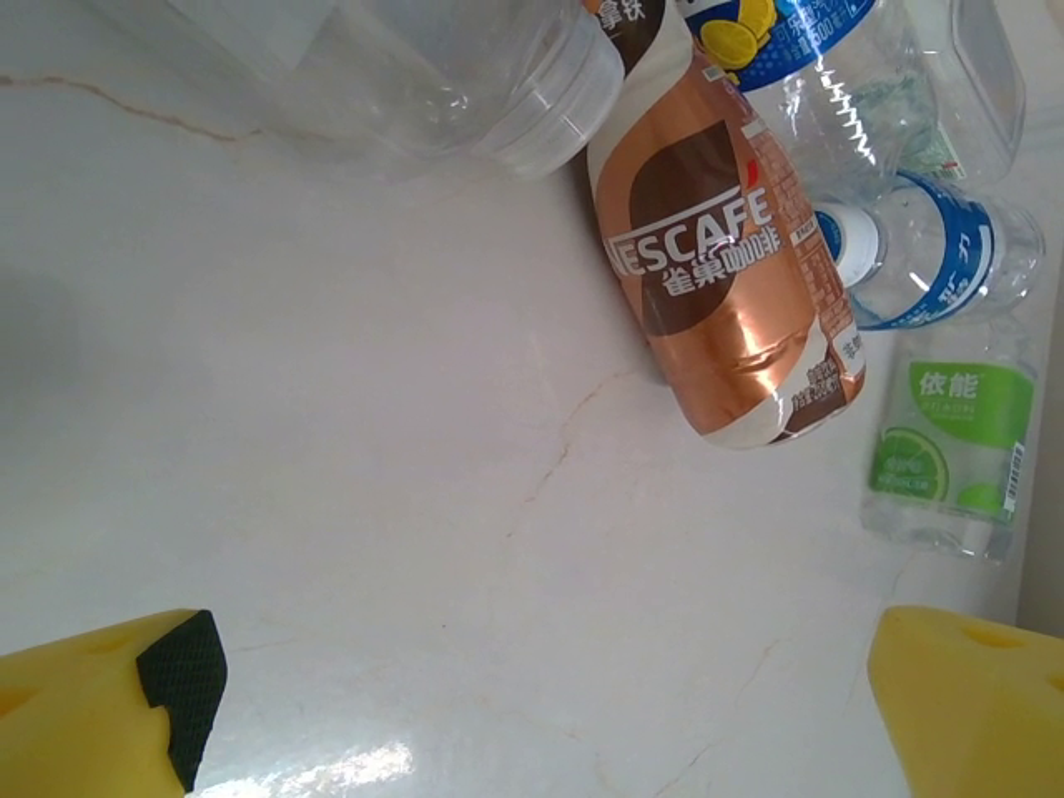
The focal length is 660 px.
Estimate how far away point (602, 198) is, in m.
0.18
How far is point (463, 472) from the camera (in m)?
0.18
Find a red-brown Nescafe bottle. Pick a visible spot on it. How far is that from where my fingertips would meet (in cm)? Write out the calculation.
Where the fingertips would meet: at (544, 641), depth: about 9.4 cm
Red-brown Nescafe bottle: at (732, 283), depth: about 17.4 cm
Forward = object depth - fingertip depth = 17.4 - 9.4 = 8.0 cm
Right of the fingertips: about 5.2 cm
Down from the fingertips: about -6.5 cm
Straight-line distance = sqrt(forward^2 + right^2 + down^2) = sqrt(8.0^2 + 5.2^2 + (-6.5)^2) = 11.5 cm
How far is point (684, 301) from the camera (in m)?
0.18
